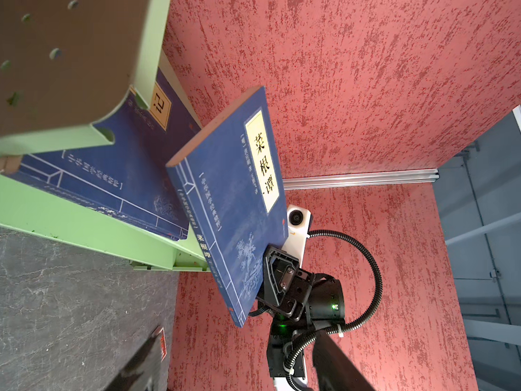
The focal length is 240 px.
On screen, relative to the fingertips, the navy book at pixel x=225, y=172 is higher.
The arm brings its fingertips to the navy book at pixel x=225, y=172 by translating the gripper 0.8 cm to the left, 2.9 cm up and 11.8 cm forward.
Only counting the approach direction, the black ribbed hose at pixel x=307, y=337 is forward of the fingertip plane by 18.1 cm.
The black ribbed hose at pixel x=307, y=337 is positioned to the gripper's right.
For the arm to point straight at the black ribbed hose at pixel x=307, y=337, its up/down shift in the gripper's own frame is 23.6 cm down.
